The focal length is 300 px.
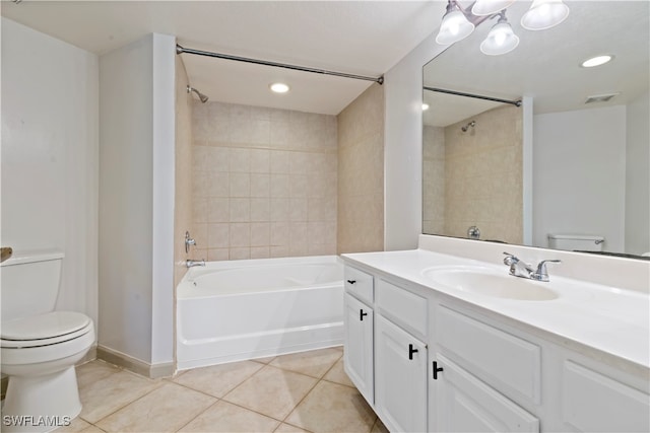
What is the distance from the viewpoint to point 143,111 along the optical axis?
1.88 metres

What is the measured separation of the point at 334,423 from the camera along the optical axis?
1.46m

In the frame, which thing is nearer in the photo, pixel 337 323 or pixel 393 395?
pixel 393 395

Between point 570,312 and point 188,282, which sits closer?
point 570,312

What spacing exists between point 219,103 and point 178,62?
0.97m

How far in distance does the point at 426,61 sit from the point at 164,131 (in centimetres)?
174

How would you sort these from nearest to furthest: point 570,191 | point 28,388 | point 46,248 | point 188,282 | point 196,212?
point 570,191 < point 28,388 < point 46,248 < point 188,282 < point 196,212

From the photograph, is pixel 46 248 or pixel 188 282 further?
pixel 188 282

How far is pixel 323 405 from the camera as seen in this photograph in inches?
63.1

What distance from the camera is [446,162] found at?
72.7 inches

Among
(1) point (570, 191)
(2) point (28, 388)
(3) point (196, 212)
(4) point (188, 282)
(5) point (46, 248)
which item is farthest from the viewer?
(3) point (196, 212)

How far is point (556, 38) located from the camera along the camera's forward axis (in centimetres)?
122

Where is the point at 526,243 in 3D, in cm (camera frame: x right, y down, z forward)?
(90, 12, 132)

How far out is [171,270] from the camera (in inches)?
75.0

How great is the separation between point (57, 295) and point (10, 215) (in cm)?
54

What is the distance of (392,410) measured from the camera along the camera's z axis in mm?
1216

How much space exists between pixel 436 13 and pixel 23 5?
2.22m

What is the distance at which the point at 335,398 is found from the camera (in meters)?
1.66

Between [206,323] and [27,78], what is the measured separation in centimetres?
187

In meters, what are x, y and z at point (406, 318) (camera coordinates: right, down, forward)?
(0.31, 0.39, 1.13)

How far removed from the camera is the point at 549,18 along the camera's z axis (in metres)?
1.20

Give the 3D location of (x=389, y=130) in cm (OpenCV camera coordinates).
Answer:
(51, -68, 233)

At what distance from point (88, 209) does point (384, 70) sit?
7.81 ft
